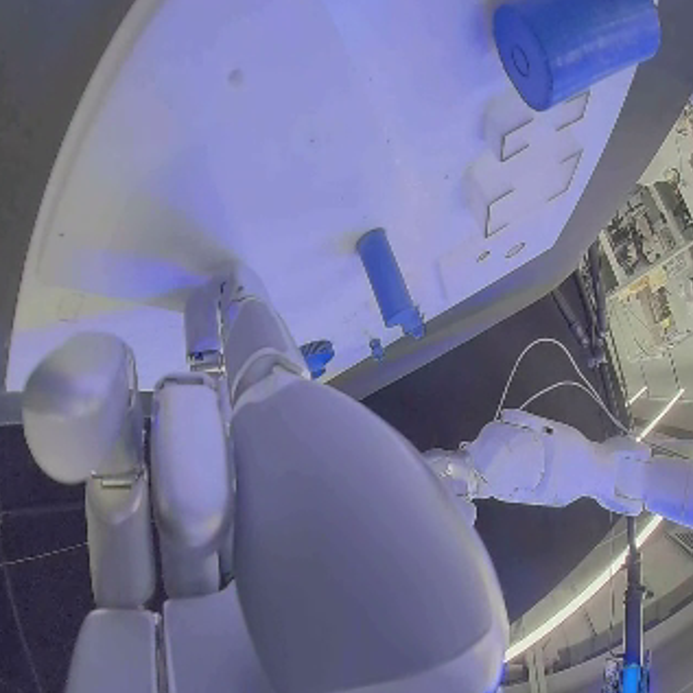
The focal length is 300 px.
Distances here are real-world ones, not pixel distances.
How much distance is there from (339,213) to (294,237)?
0.084 feet

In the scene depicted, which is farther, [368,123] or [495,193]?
[495,193]

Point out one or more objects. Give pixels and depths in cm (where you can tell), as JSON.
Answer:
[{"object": "thick blue cylinder", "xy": [580, 31]}, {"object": "small upright blue peg", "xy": [388, 283], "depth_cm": 14.3}, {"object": "flat white task board", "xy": [307, 127], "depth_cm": 9.8}]

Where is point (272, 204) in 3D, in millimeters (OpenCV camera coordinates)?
(-32, -51, 124)

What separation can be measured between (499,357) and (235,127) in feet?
2.551

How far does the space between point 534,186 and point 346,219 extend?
0.118 m

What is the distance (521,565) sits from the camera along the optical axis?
35.58 inches

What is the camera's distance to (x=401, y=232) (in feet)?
0.610

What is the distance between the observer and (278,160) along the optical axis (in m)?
0.106

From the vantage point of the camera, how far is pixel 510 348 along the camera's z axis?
72.2cm

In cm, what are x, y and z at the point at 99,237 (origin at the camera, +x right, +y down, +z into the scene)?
(-9.7, -3.8, 9.0)

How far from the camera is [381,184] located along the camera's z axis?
0.140 metres

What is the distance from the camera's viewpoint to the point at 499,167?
0.138 metres

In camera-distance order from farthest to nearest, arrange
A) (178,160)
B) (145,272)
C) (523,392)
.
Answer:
(523,392)
(145,272)
(178,160)

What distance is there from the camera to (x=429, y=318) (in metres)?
0.384

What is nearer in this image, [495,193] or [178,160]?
[178,160]

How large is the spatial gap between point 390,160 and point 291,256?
0.068 metres

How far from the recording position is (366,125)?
0.107m
